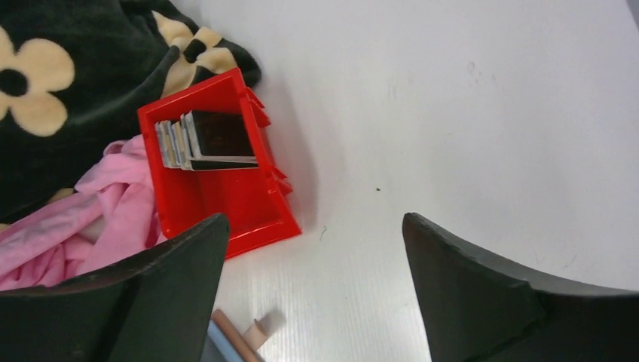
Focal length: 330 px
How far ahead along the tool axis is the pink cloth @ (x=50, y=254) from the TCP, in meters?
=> Around 0.088 meters to go.
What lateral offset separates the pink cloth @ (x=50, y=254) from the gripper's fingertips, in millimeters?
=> For the pink cloth @ (x=50, y=254): 305 millimeters to the left.
